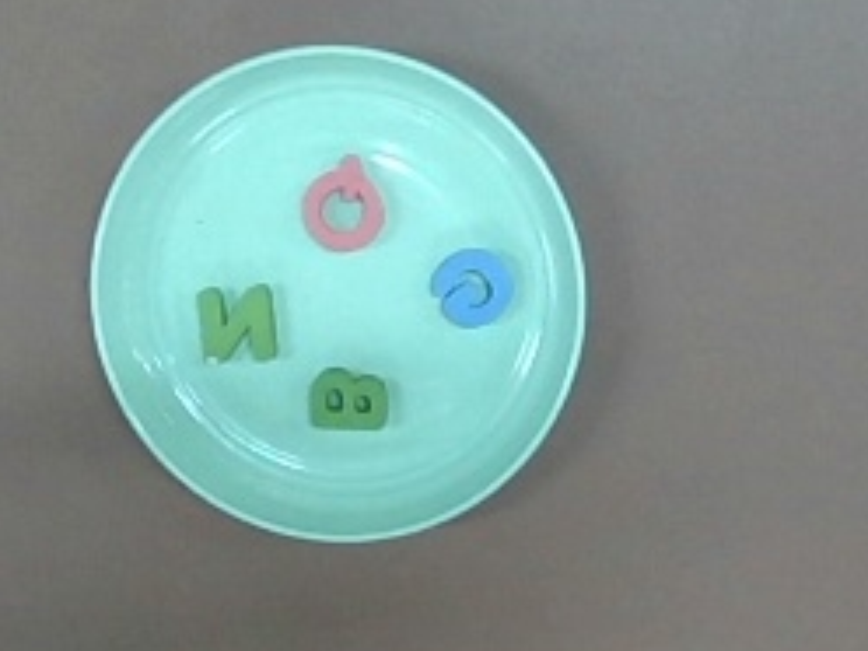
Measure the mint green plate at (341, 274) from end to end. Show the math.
Real span ≈ 19.8 cm
Endpoints: (337, 47), (337, 540)
Span in pixels = 540 - 47 = 493 px
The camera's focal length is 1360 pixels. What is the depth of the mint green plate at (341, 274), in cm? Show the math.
Distance = focal length * real span / span in pixels = 1360 * 19.8 / 493 = 54.6 cm
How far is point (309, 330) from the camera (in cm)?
56.5
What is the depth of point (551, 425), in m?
0.551
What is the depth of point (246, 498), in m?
0.568
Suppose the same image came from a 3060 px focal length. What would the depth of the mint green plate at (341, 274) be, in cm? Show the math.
Distance = focal length * real span / span in pixels = 3060 * 19.8 / 493 = 122.9 cm
